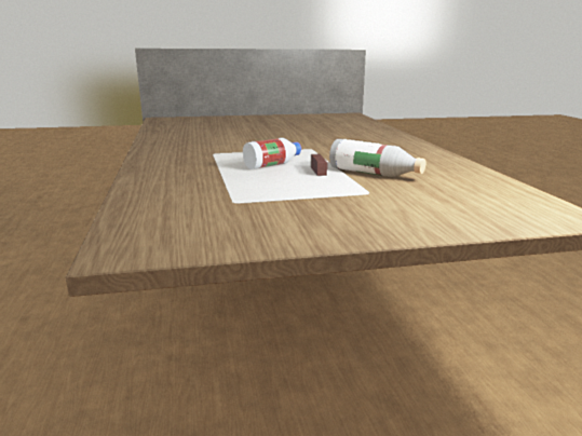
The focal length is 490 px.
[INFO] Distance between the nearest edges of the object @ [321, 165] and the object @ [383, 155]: 1.4 cm
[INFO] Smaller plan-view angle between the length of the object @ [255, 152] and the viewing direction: 54 degrees
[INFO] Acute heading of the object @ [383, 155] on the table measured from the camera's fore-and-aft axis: 55 degrees
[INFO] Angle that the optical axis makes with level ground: 20 degrees
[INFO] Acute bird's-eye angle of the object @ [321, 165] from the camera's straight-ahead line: 9 degrees
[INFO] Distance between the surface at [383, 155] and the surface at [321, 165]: 13.1 cm
